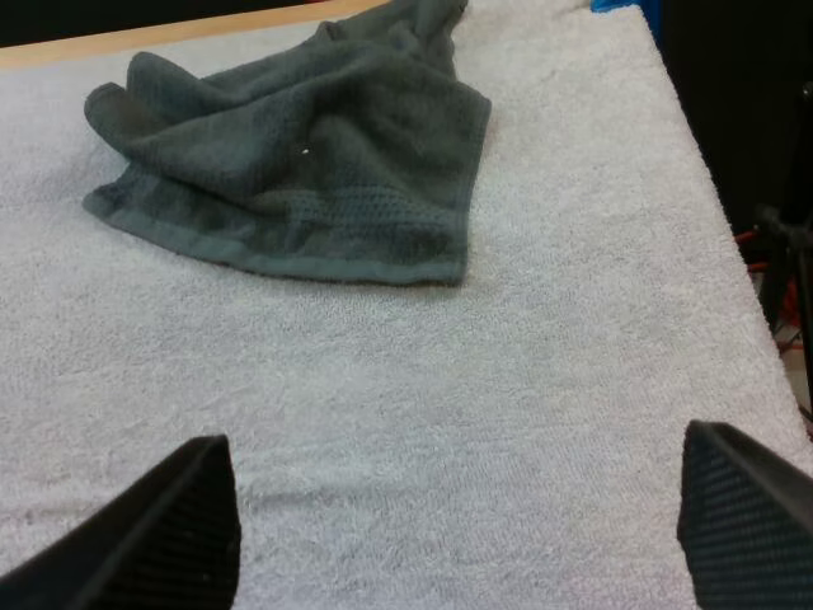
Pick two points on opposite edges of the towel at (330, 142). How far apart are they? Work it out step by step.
Real span: about 24.3 cm
Opposite edges: (108, 142), (482, 142)
Apparent span = 482 - 108 = 374 px
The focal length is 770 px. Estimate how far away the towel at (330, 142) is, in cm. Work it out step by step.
Depth = focal length * real span / apparent span = 770 * 24.3 / 374 = 50.0 cm
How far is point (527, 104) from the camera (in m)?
0.531
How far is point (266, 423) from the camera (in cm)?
38.8
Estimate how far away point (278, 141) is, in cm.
47.6
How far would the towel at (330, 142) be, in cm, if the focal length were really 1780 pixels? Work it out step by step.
Depth = focal length * real span / apparent span = 1780 * 24.3 / 374 = 115.7 cm
